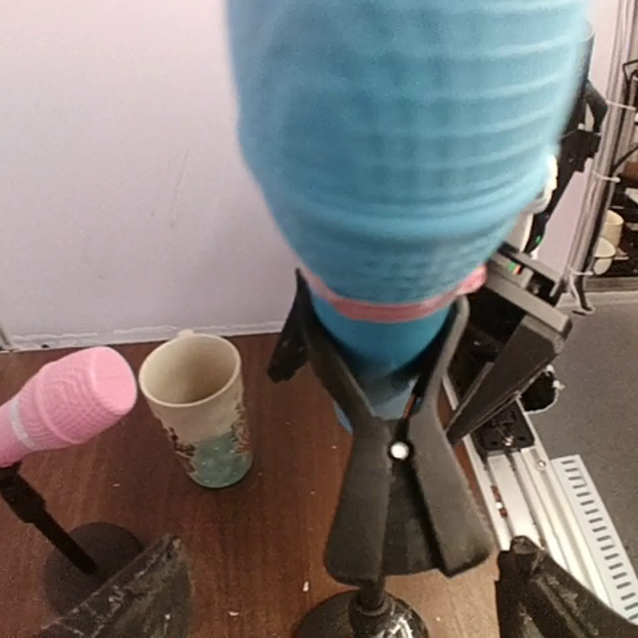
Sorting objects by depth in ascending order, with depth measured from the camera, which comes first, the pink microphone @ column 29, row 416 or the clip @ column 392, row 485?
the clip

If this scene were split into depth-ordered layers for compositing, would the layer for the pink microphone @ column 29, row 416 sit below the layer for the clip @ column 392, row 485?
yes

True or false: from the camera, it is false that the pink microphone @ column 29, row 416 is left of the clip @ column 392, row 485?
false

